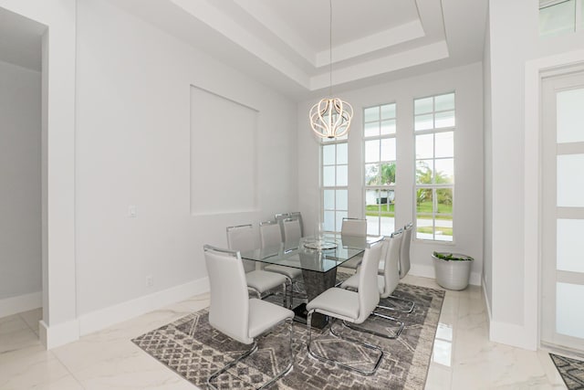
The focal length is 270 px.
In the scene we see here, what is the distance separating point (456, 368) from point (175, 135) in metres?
3.57

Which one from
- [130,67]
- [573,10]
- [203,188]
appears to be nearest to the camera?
[573,10]

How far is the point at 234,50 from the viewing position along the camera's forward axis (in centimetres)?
361

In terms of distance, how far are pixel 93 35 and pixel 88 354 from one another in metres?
2.87

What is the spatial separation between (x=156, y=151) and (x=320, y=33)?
282cm

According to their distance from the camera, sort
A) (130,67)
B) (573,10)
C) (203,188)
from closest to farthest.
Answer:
(573,10), (130,67), (203,188)

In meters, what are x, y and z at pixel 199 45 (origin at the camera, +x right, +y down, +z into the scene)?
(-1.18, -1.91, 3.50)

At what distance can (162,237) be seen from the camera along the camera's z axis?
3.24 meters

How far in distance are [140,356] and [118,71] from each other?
106 inches

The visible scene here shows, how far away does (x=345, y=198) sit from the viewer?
521 cm

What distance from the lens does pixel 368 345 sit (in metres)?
2.32

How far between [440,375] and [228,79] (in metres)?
4.16

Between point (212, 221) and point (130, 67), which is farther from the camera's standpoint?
point (212, 221)

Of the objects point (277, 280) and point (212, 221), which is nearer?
point (277, 280)

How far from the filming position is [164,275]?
3252mm

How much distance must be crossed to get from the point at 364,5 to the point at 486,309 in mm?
3755

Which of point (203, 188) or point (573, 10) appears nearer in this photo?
point (573, 10)

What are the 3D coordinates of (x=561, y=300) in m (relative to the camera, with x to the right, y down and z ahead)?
(2.21, 0.87, 2.26)

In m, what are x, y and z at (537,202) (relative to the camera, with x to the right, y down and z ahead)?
(2.01, 0.06, 2.25)

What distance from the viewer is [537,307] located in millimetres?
2258

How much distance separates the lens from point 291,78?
4.50 metres

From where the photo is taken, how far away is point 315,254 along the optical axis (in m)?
2.80

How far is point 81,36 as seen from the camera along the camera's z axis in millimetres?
2557
